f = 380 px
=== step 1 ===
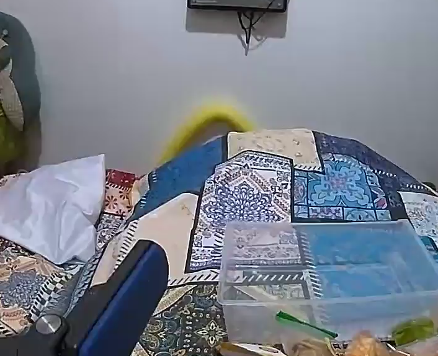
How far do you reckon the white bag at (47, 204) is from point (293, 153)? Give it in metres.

around 0.67 meters

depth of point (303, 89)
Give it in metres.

around 1.53 meters

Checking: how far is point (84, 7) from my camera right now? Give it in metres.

around 1.50 meters

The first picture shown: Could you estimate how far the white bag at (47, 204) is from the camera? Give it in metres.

around 0.97 meters

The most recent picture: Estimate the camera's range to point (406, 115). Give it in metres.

around 1.52 meters

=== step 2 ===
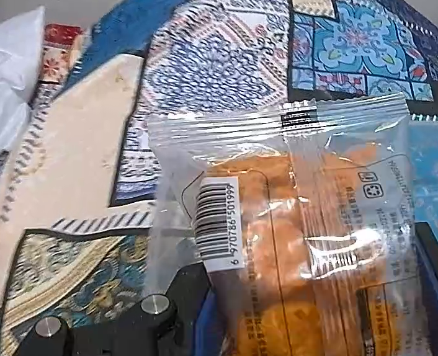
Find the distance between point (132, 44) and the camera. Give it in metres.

around 0.43 meters

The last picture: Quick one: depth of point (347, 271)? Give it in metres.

around 0.09 meters

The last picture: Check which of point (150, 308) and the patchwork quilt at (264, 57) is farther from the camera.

the patchwork quilt at (264, 57)

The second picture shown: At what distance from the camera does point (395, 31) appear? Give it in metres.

around 0.47 meters

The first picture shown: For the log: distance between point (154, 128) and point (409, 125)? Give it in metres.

around 1.14 meters

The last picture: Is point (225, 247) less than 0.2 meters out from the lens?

yes

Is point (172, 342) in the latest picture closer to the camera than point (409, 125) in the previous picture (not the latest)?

yes

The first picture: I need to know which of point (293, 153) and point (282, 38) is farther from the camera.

point (282, 38)

